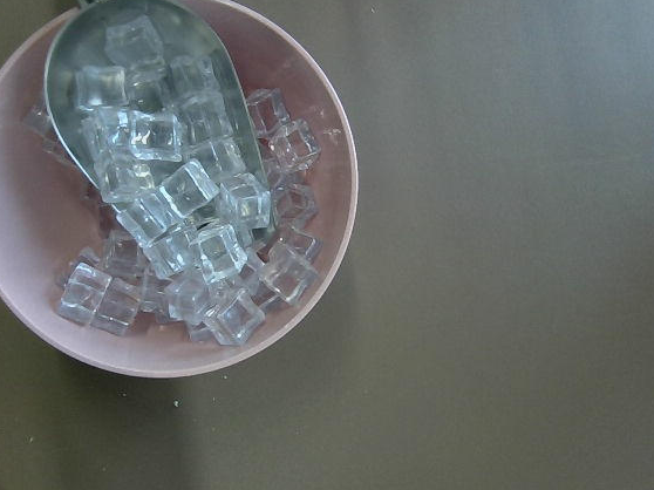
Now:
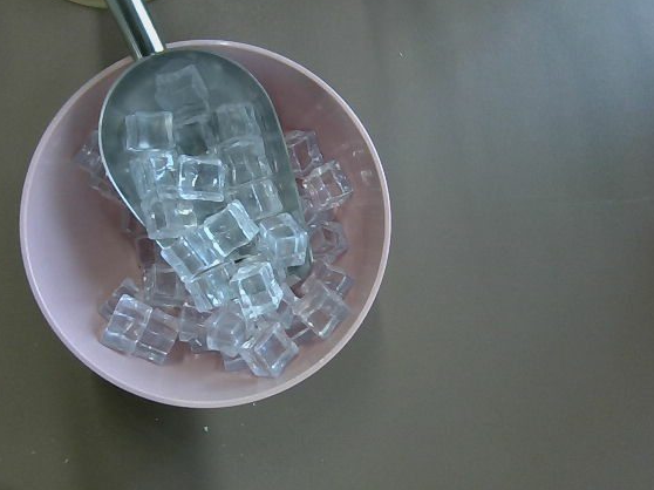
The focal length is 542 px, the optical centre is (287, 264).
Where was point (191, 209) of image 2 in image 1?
[148, 171]
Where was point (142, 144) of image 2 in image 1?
[93, 101]
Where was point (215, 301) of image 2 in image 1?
[175, 268]
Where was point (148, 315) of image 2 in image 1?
[106, 284]
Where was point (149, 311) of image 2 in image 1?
[108, 280]
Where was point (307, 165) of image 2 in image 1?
[273, 126]
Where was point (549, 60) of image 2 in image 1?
[526, 14]
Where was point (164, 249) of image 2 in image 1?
[120, 212]
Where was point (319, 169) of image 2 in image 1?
[285, 129]
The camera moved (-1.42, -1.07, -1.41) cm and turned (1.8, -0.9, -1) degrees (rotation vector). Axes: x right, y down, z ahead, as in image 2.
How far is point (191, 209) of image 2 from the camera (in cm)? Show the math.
Match in image 1: (148, 171)
Lens distortion: small
Without the rotation = (148, 171) rotated by (-1.8, 0.9, 1) degrees = (159, 186)
Parallax in x = 159 - 191 = -32 px
Pixels from centre = 159 - 287 = -128 px
Depth = (focal length * move right - pixels from centre * move ahead) / parallax = (542 * (-1.42) - (-128) * (-1.41)) / (-32) = (-769.64 - 180.48) / (-32) = -950.12 / (-32) = 29.7 cm
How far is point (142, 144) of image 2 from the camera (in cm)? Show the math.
Match in image 1: (93, 101)
Lens distortion: small
Without the rotation = (93, 101) rotated by (-1.8, 0.9, 1) degrees = (107, 117)
Parallax in x = 107 - 142 = -35 px
Pixels from centre = 107 - 287 = -180 px
Depth = (focal length * move right - pixels from centre * move ahead) / parallax = (542 * (-1.42) - (-180) * (-1.41)) / (-35) = (-769.64 - 253.8) / (-35) = -1023.44 / (-35) = 29.2 cm
